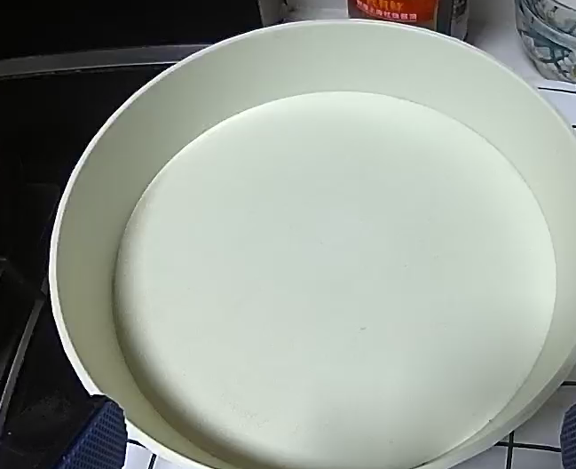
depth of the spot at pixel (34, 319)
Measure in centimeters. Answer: 34.1 cm
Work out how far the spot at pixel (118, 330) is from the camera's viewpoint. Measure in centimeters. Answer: 30.1 cm
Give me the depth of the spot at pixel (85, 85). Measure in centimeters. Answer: 47.9 cm
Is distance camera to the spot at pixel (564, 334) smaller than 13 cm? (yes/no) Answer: no
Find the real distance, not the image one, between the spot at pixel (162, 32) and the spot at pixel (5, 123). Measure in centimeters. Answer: 17.7 cm
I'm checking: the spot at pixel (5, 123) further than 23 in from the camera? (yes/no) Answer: no
